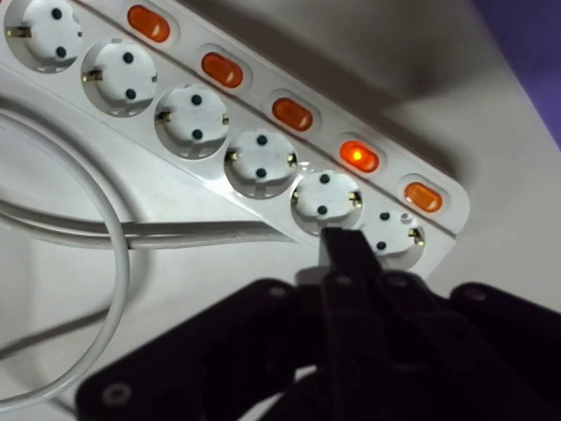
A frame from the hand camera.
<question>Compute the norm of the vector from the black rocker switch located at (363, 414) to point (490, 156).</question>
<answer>I don't see a black rocker switch.</answer>
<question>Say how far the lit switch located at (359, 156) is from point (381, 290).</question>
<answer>5.4 in</answer>
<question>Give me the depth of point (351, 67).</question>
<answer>10.7 in</answer>
